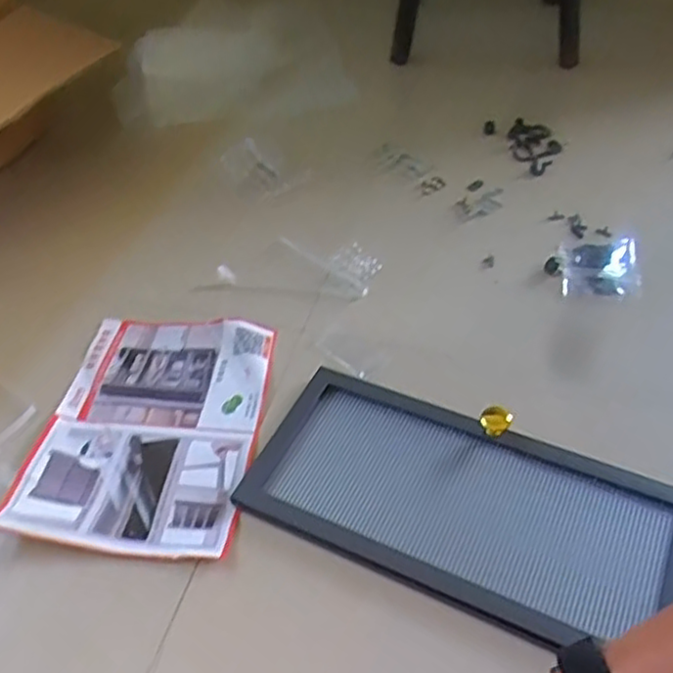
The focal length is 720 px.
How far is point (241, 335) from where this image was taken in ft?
2.526

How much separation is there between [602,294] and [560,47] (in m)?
0.643

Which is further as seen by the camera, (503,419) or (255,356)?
(255,356)

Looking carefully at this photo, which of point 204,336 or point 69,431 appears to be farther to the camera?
point 204,336

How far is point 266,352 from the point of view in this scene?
75.2 cm

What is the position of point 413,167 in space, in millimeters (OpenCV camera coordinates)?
(107, -235, 999)

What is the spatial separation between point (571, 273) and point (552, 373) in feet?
0.491

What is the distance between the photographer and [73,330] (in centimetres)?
87.8

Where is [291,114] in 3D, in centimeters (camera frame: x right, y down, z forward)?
(-8.5, -41.5, 134.3)

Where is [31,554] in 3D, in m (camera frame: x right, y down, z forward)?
(-0.254, 0.182, 0.598)

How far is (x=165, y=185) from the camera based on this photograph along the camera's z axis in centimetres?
100.7

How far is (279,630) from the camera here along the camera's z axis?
0.551m

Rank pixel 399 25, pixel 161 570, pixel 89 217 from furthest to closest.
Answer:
pixel 399 25 > pixel 89 217 > pixel 161 570

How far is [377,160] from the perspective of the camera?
1.015 metres

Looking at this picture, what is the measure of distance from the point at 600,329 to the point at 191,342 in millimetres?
445

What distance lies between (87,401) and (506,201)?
22.27 inches

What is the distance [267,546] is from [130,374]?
0.257m

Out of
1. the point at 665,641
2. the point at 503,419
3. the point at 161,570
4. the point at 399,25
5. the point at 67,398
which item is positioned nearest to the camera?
the point at 665,641

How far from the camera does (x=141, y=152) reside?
1.057 m

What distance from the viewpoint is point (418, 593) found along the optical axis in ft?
1.852

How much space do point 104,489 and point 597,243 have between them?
0.621 m

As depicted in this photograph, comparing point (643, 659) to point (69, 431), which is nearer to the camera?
point (643, 659)

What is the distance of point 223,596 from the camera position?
1.849ft
